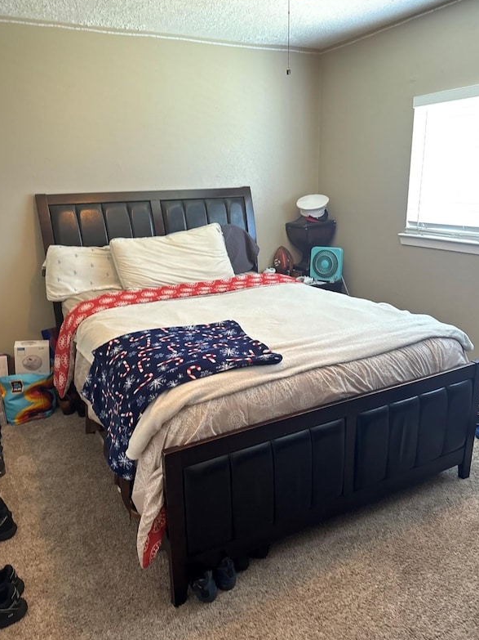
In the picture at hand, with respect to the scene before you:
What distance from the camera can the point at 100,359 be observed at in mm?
2146

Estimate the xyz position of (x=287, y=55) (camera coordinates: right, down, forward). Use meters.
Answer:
(0.37, -2.04, 3.86)

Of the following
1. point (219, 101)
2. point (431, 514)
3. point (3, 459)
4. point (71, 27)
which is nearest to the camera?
point (431, 514)

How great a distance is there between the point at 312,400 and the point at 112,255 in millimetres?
1899

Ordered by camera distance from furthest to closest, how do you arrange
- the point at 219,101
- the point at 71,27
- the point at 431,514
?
1. the point at 219,101
2. the point at 71,27
3. the point at 431,514

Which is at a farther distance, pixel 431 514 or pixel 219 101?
pixel 219 101

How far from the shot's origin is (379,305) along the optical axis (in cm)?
263

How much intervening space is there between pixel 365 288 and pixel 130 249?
1.85m

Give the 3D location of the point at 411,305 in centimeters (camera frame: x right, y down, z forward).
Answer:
(122, -10, 349)

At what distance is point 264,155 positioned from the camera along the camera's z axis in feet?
13.0

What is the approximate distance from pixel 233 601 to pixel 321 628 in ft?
1.01

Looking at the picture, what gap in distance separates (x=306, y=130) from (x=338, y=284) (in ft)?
4.29

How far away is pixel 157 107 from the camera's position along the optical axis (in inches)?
137

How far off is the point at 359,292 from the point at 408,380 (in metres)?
1.97

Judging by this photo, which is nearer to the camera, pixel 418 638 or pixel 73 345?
pixel 418 638

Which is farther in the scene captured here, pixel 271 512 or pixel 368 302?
pixel 368 302

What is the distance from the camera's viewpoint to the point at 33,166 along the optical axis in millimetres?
3201

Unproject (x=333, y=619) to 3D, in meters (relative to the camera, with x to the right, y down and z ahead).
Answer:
(0.31, 0.98, 1.60)

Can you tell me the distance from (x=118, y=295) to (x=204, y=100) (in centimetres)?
170

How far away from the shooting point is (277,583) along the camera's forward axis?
5.75ft

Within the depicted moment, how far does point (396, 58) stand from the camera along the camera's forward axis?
132 inches

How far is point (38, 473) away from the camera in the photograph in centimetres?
243

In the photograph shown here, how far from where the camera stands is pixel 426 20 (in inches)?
122
